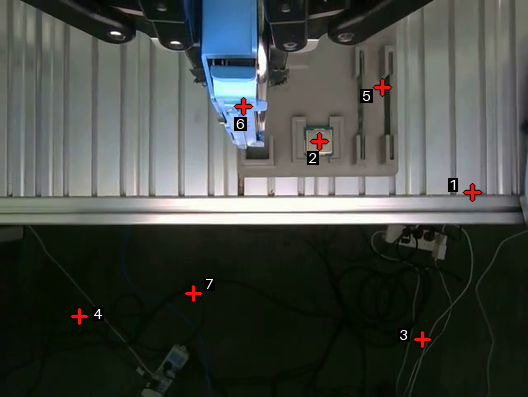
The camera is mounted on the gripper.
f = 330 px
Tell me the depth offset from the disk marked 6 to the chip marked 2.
Just about 26.9 cm.

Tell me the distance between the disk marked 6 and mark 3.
Roughly 139.5 cm in a straight line.

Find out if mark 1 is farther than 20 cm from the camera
yep

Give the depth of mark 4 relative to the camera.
It's roughly 126.4 cm from the lens.

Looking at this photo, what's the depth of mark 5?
41.6 cm, roughly.

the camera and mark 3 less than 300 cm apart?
yep

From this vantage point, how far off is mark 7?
About 125.1 cm from the camera.

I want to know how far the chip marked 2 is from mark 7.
Around 101.2 cm, point to point.

